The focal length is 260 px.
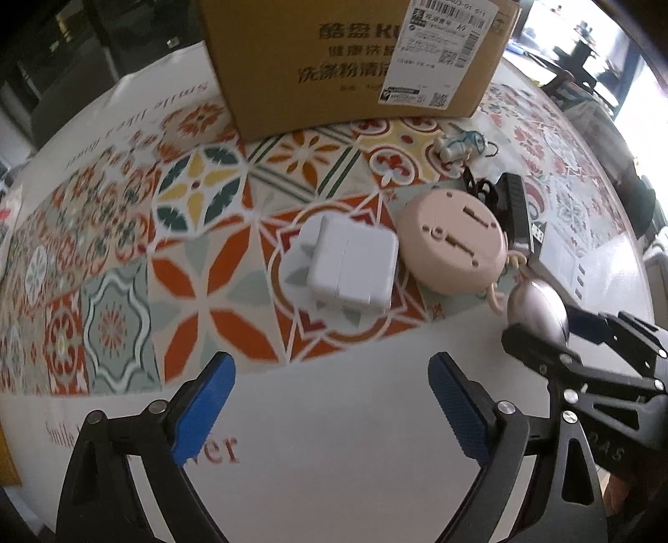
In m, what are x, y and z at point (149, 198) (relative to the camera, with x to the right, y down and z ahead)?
(-0.154, -0.073, 0.169)

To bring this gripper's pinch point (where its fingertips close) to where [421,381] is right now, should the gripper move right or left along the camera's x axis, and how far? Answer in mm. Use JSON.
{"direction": "right", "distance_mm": 53}

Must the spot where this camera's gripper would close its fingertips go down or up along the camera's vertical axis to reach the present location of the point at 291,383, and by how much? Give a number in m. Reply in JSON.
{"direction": "down", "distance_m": 0.021}

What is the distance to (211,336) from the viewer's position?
0.141 m

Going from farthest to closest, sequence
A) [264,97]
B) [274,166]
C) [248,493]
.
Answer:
[274,166], [264,97], [248,493]

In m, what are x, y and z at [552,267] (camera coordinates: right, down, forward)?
(0.165, -0.012, 0.139)

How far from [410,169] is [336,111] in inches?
2.92

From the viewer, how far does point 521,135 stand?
0.203m

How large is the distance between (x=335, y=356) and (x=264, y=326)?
4.4cm

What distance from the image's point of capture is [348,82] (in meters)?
0.143

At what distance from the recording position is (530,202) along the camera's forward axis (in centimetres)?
17.5

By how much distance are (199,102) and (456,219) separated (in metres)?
0.281

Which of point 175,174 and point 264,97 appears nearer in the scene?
point 264,97

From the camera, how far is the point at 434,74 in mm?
139

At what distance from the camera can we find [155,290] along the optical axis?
0.485 feet

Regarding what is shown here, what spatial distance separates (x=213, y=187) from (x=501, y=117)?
0.322m

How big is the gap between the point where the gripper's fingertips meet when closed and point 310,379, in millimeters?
23

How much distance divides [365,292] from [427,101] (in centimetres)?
18.1

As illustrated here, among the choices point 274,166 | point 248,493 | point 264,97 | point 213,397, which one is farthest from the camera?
point 274,166

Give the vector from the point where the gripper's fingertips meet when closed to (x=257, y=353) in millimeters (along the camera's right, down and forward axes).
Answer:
(-42, 5, 9)

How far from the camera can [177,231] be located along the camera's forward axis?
160mm

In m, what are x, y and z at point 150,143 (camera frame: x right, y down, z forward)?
(-0.188, -0.146, 0.188)

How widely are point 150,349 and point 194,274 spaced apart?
0.199 feet

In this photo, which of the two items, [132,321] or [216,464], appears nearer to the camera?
[216,464]

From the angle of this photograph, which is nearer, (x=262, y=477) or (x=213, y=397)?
(x=213, y=397)

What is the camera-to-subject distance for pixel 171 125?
0.638 feet

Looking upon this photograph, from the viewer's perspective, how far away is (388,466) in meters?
0.123
